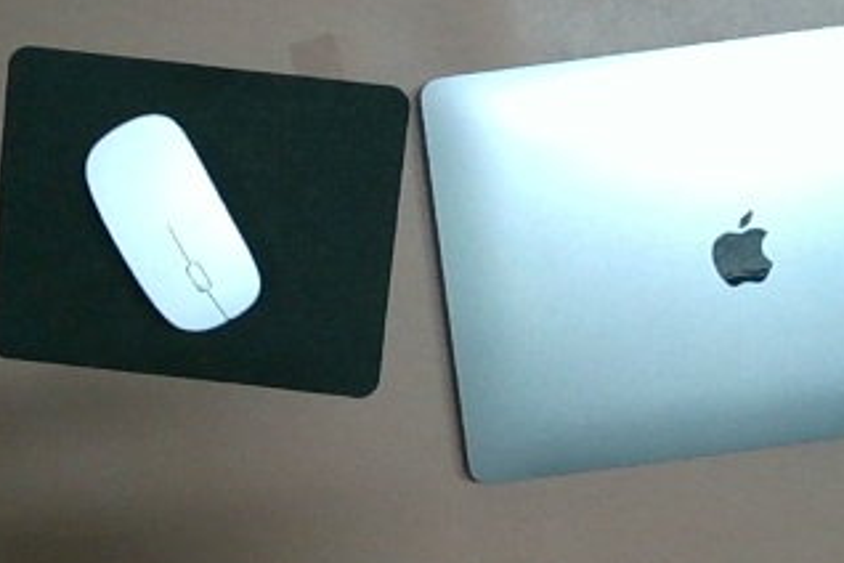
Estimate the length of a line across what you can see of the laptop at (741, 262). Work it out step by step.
Physical span ~ 20.8 cm
Endpoints: (714, 45), (765, 445)
Span in the image = sqrt((765 - 714)**2 + (445 - 45)**2) = 403 px
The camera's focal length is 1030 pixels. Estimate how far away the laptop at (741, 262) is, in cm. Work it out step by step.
Distance = focal length * physical span / span in the image = 1030 * 20.8 / 403 = 53.2 cm
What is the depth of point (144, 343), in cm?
53.6
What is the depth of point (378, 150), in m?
0.526
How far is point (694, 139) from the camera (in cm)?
52.1
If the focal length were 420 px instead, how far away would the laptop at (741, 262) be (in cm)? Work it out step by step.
Distance = focal length * physical span / span in the image = 420 * 20.8 / 403 = 21.7 cm
